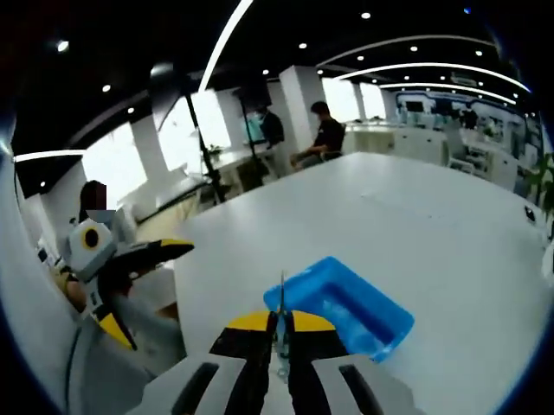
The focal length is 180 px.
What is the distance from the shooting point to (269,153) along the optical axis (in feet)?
6.870

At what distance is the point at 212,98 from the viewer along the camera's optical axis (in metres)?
3.124

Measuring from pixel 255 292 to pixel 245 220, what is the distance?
302mm

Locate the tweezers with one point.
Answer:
[280, 299]

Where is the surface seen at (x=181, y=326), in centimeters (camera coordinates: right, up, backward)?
(-17.9, -19.3, -26.2)

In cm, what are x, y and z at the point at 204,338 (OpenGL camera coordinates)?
(-12.2, -19.2, -23.8)

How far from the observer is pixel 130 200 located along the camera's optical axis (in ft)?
10.060

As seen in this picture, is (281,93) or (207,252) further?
(281,93)

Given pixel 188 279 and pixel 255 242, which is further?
pixel 255 242

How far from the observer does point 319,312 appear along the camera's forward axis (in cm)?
24.4

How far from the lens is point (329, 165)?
91.9cm

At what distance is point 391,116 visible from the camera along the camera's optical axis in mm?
4463

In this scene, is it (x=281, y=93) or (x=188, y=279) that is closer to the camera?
(x=188, y=279)

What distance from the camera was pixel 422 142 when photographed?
1.670 meters

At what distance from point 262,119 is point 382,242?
2297 mm

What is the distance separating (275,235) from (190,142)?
72.7 cm

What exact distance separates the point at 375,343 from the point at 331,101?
200.18 inches

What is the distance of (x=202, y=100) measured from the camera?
120.25 inches
